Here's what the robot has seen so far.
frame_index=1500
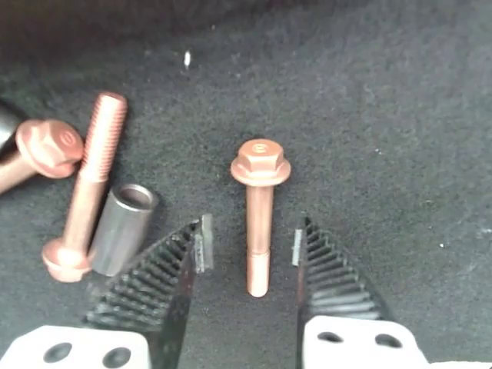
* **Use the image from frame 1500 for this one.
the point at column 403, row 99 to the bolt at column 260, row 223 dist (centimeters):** 6.3
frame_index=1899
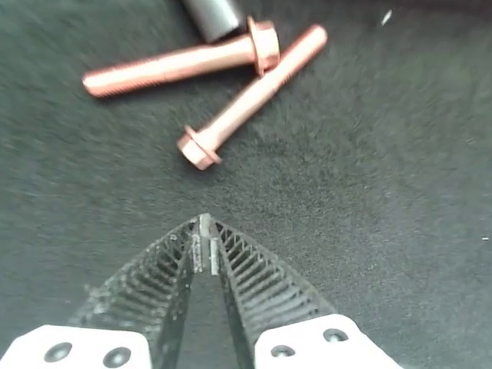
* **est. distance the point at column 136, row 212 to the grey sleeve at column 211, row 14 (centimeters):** 9.0
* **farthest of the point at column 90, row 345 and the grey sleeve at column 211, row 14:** grey sleeve at column 211, row 14
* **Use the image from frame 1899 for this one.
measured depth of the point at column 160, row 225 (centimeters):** 16.4
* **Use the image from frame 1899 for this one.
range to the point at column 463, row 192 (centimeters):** 17.6
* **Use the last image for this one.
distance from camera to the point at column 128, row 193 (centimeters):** 15.8
